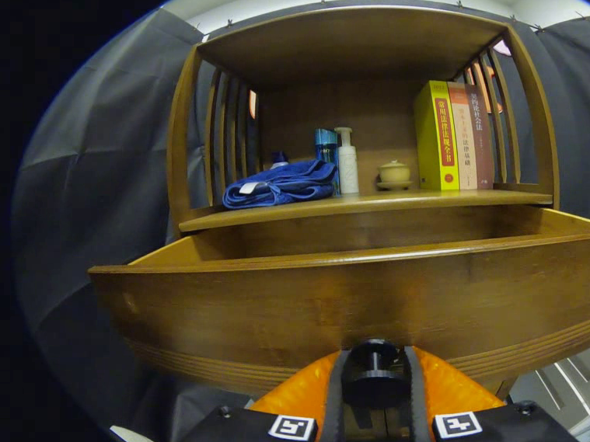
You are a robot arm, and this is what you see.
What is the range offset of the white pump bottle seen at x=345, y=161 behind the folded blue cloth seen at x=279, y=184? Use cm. About 17.7 centimeters.
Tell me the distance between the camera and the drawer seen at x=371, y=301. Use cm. About 14.0 centimeters from the camera.
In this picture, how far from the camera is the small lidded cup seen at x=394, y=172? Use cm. 53.8 centimeters, roughly.
